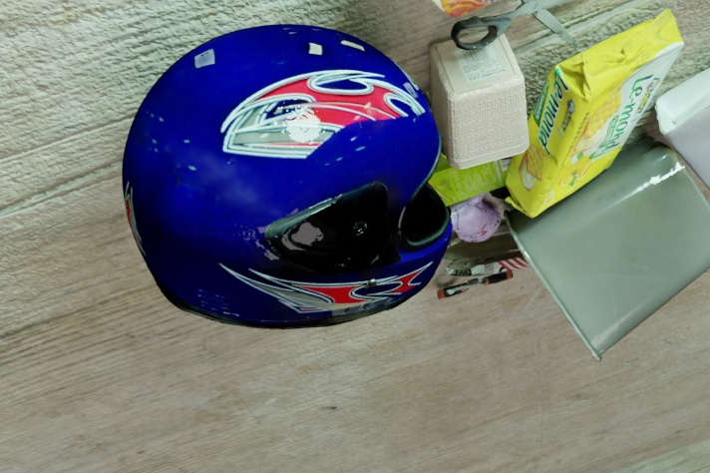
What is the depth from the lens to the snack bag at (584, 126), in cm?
100.0
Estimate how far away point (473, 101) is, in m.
0.891
